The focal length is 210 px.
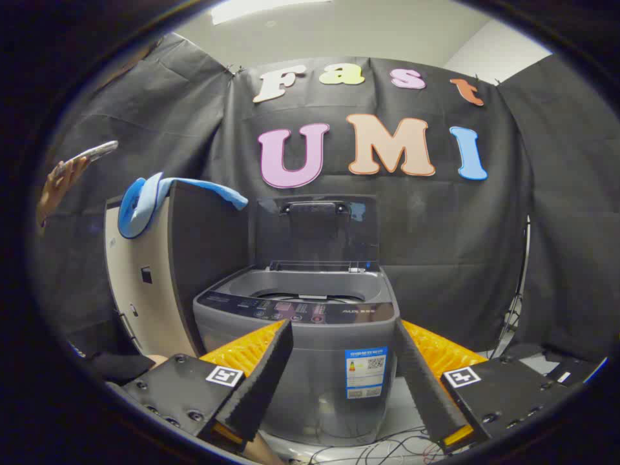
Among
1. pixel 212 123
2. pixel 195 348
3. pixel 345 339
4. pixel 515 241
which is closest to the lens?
pixel 345 339

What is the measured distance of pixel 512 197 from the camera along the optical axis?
1.927 feet

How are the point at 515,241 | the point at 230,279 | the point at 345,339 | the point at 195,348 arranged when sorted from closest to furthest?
the point at 345,339
the point at 195,348
the point at 230,279
the point at 515,241

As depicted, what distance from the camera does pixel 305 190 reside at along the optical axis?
2.529 ft

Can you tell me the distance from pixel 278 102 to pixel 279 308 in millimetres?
948

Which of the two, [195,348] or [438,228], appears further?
[438,228]

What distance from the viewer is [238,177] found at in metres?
0.843

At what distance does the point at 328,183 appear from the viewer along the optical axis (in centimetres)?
74.5

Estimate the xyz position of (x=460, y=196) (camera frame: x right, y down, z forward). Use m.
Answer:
(0.564, -0.168, 0.651)

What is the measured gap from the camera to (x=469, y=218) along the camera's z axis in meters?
0.642

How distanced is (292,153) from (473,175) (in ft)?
2.386

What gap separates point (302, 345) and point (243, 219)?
44.3cm

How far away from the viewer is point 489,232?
62.0 centimetres

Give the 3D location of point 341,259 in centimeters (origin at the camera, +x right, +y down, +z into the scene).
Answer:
(8.5, 8.5, 57.3)

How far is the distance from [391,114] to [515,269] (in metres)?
0.952

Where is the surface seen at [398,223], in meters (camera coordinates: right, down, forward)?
(0.312, -0.040, 0.702)

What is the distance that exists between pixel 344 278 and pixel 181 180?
1.375 feet

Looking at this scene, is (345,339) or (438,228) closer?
(345,339)

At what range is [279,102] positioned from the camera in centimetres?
78.7

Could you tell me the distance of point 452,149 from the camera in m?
0.645

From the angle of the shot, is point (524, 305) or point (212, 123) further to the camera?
point (212, 123)

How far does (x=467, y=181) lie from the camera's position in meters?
0.641

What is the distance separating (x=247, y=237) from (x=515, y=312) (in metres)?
1.260
